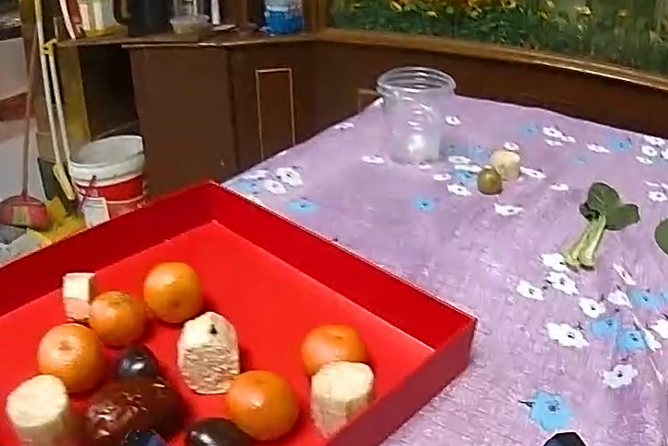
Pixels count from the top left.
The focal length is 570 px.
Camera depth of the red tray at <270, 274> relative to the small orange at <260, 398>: farther.
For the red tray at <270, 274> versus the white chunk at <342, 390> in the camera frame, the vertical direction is up.
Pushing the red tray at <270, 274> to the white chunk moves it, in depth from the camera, closer
